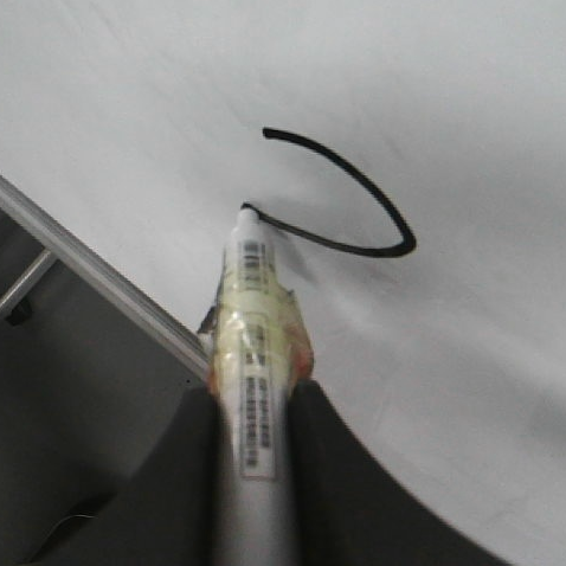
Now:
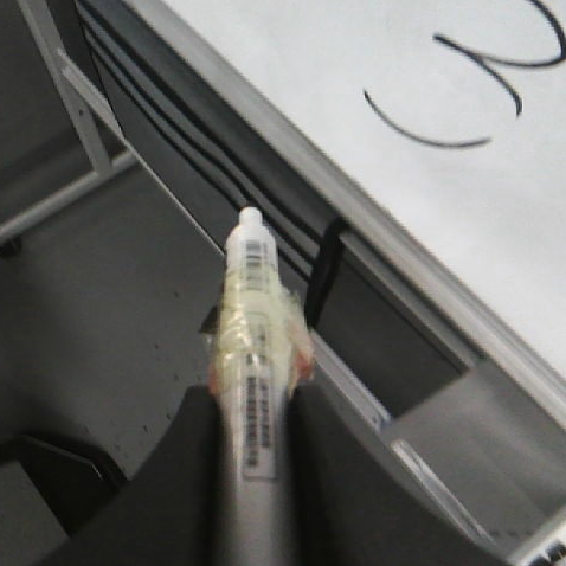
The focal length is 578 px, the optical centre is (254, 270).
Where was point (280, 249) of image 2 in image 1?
hidden
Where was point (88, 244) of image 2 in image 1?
[94, 289]
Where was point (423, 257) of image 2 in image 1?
hidden
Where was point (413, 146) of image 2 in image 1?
hidden
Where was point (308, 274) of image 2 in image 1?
hidden
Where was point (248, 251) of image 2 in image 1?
moved
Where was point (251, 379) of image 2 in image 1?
moved
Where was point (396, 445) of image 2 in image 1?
hidden
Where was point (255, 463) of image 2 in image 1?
moved
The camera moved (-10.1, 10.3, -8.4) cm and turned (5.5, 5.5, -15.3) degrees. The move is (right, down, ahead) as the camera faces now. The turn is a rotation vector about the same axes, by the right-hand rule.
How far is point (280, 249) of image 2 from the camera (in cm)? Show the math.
In image 1: hidden, so can't triangulate
Depth ~ 54.5 cm
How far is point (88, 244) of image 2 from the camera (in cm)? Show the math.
In image 1: (94, 289)
Lens distortion: small
Corrected for the turn = (94, 289) rotated by (-5.5, -5.5, 15.3) degrees = (25, 294)
Parallax in x = 25 - 88 = -63 px
Pixels from centre = 25 - 254 = -229 px
Depth = (focal length * move right - pixels from centre * move ahead) / parallax = (578 * (-10.1) - (-229) * (-8.4)) / (-63) = (-5837.8 - 1923.6) / (-63) = -7761.4 / (-63) = 123.2 cm
